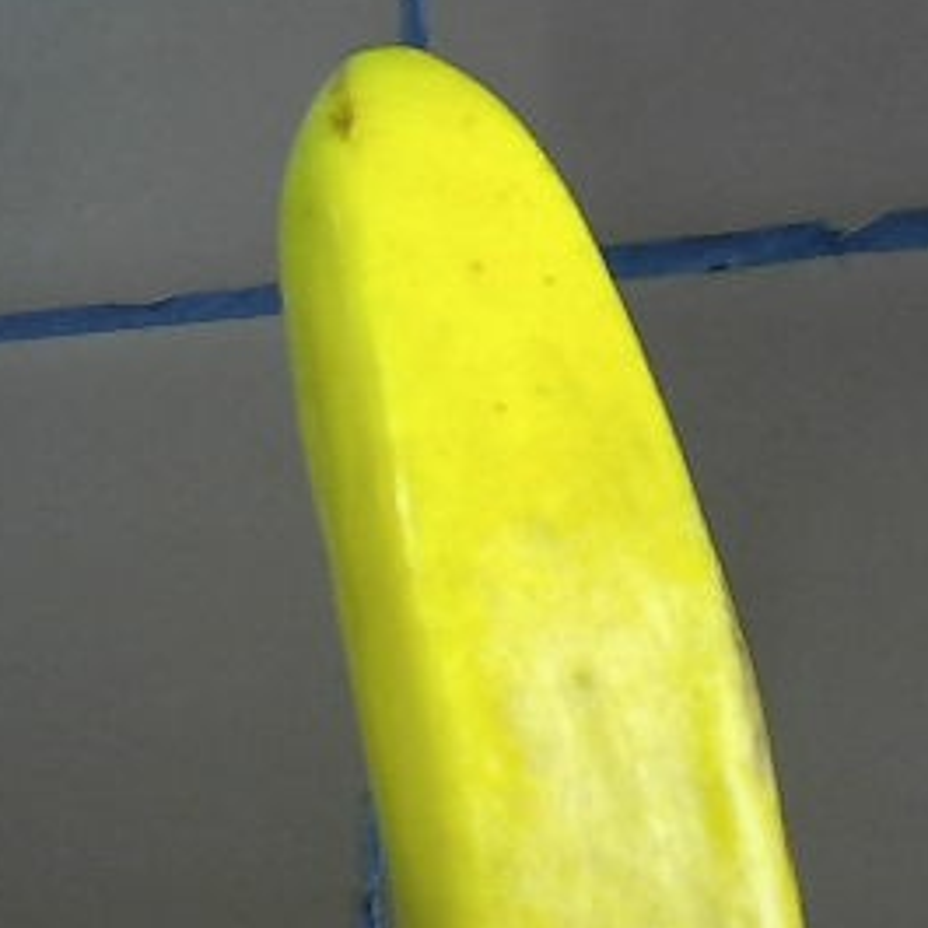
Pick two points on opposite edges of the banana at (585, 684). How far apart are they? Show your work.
True span ≈ 3.3 cm
Edge pixels: (362, 723), (742, 658)
Span in the image = √((742 - 362)² + (723 - 658)²) = 386 px
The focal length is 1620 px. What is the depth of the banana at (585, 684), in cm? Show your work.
Depth = focal length · true span / span in the image = 1620 · 3.3 / 386 = 13.8 cm
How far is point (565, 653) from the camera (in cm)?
13.6
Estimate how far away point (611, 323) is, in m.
0.15
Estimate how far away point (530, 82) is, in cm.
46.1
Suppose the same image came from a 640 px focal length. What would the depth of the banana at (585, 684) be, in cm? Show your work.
Depth = focal length · true span / span in the image = 640 · 3.3 / 386 = 5.5 cm
